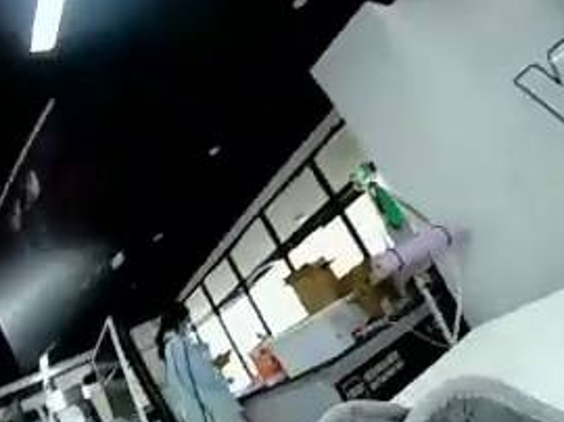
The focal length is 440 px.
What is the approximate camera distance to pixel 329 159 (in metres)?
2.92

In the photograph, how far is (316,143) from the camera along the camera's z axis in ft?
9.77

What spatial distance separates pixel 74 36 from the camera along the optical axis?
192.7cm

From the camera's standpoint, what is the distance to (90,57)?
2.09 metres

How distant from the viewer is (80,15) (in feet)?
6.07

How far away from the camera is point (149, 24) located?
212.2cm

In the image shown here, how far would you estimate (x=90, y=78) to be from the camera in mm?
2197
